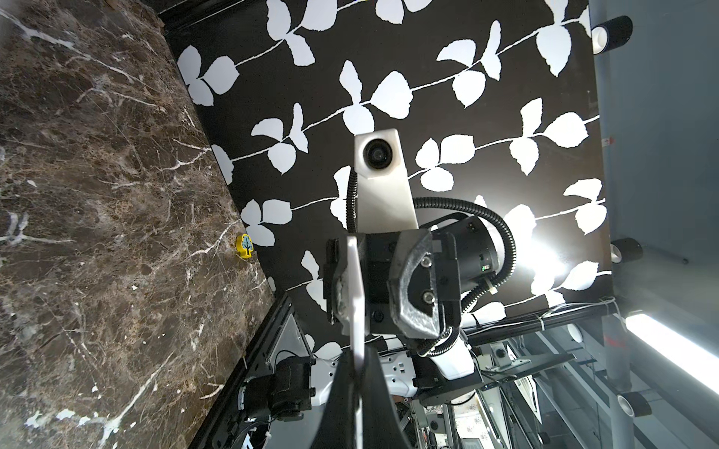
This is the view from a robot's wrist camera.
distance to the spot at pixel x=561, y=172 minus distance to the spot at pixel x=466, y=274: 15 inches
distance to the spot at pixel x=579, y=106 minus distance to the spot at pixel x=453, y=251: 16 inches
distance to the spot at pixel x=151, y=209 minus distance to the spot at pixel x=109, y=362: 4 inches
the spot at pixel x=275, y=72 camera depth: 25 inches
